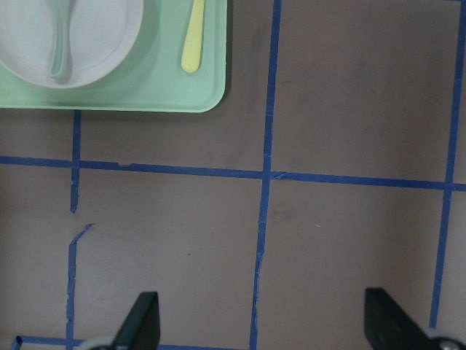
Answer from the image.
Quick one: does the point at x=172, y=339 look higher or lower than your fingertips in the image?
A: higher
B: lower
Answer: B
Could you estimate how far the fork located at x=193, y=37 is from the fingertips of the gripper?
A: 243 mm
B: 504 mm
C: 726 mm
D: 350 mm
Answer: D
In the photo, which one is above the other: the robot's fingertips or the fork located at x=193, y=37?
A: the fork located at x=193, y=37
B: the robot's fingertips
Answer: A
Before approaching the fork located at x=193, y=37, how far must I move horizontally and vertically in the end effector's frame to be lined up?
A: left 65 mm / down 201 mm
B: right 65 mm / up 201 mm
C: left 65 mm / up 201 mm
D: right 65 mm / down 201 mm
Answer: C
